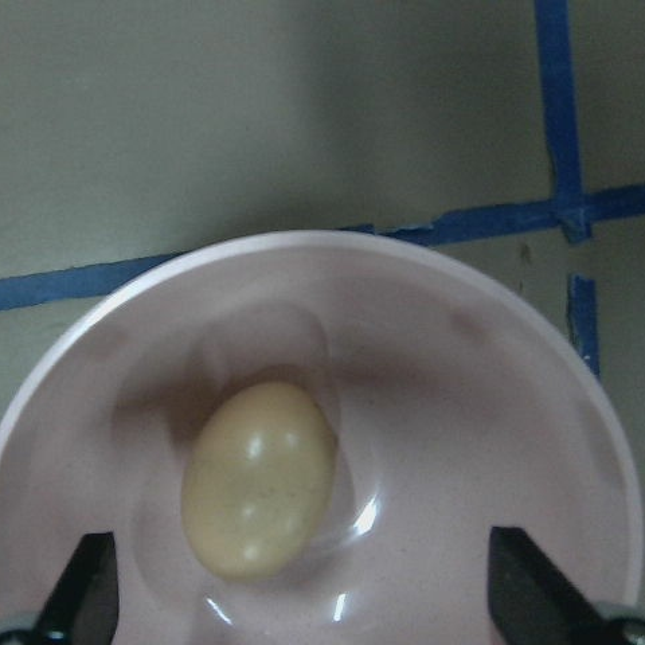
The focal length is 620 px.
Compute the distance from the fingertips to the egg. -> 2.4 cm
